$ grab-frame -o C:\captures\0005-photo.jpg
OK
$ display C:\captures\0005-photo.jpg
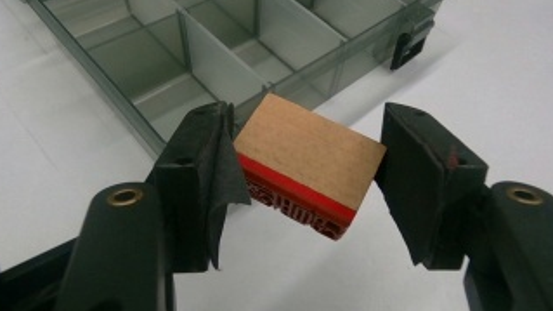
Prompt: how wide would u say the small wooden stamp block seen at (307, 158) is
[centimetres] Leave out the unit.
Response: 3.8

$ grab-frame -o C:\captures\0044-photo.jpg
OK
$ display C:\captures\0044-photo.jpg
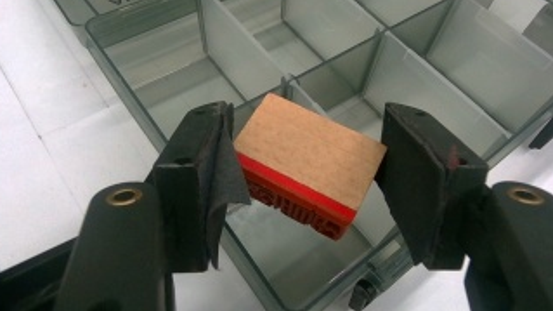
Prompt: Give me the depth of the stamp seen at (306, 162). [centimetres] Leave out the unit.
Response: 9.8

